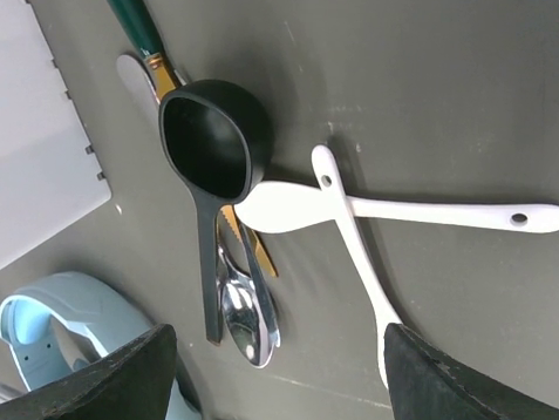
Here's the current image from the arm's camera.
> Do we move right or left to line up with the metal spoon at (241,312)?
left
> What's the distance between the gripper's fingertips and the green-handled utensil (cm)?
13.8 cm
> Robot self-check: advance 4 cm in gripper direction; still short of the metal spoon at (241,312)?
yep
